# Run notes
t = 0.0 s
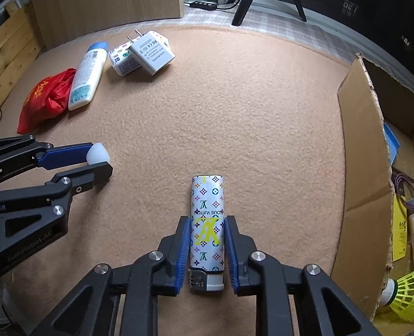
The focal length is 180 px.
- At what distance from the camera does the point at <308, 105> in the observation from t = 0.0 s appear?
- 161 mm
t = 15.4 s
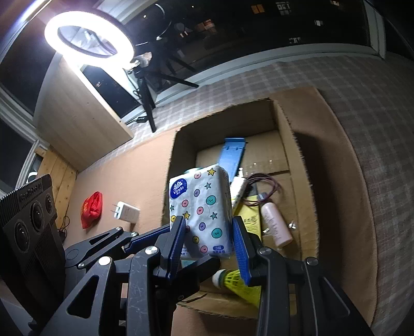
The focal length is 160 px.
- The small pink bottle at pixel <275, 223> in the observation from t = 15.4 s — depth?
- 159 mm
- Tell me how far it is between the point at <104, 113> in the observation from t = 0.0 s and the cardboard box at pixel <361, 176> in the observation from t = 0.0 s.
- 253 mm
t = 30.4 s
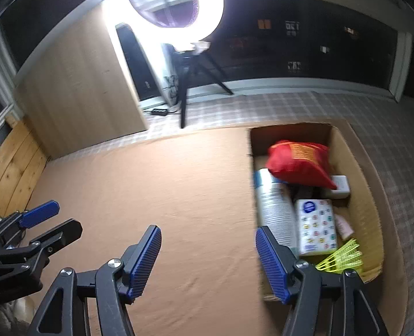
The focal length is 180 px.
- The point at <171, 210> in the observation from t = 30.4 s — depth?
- 298 mm
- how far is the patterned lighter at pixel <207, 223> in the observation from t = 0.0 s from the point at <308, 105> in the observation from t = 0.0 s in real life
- 154 mm
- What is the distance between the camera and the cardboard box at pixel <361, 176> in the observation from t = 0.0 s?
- 102 mm
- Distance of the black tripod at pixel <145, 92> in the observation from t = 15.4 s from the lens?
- 359 mm
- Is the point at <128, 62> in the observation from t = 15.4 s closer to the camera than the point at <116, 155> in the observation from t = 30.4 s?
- yes
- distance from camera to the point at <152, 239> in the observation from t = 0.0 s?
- 125 mm
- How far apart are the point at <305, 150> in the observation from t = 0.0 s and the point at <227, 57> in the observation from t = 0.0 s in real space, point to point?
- 143 mm
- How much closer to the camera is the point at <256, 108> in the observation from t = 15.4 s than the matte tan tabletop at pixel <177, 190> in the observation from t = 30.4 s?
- 113 mm
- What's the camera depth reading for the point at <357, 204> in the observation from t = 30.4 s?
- 192 mm
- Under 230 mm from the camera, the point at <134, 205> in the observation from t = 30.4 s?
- no
